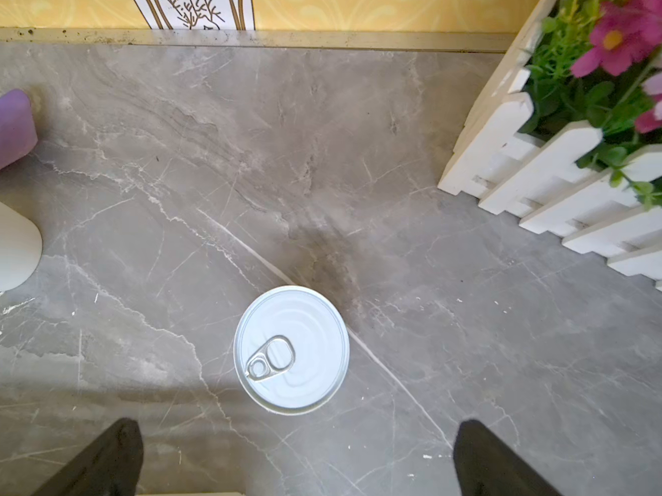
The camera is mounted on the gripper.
Question: What's the short white-lidded can located at column 289, row 352's width? Tell me briefly.
Answer: Around 76 millimetres across.

Question: Let me know the depth of the short white-lidded can located at column 289, row 352. Tell me briefly.
Answer: Somewhere near 220 millimetres.

